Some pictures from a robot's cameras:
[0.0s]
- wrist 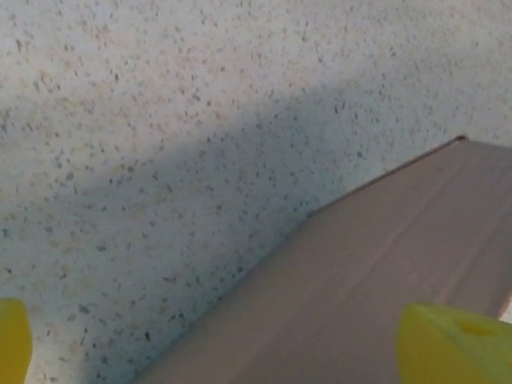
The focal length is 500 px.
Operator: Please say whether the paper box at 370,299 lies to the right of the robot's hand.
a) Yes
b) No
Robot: a)
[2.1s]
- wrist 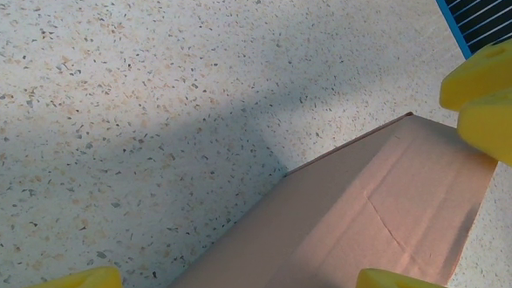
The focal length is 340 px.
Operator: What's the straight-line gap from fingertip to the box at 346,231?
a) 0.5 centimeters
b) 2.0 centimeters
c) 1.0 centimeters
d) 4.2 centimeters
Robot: d)
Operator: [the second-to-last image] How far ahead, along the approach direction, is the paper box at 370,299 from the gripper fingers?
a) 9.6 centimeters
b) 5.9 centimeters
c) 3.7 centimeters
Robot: c)
